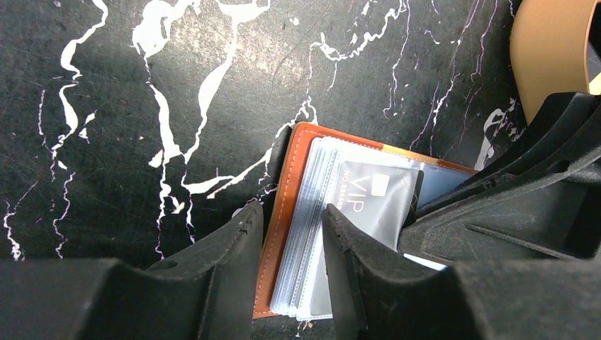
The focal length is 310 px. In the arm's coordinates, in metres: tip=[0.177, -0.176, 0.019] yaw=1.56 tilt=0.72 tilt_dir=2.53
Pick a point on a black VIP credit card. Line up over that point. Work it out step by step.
Black VIP credit card: at (376, 194)
Going straight down, the gripper lands at: (286, 206)
Offset right in the picture: about 0.049 m
Offset up in the picture: about 0.002 m
Picture right, in the arm's axes = (cos(yaw), sin(yaw)) = (cos(1.56), sin(1.56)) = (0.011, 1.000)
Picture up, in the arm's axes = (-sin(yaw), cos(yaw)) = (-1.000, 0.011)
Move = offset right * picture right + offset up * picture up = 0.049 * (0.011, 1.000) + 0.002 * (-1.000, 0.011) = (-0.001, 0.049) m
Target = tip + move = (0.177, -0.176) + (-0.001, 0.049) = (0.176, -0.127) m
Distance to move = sqrt((-0.001)^2 + 0.049^2) = 0.049 m
Lined up before moving (within 0.02 m)? 0.049 >= 0.02, so no
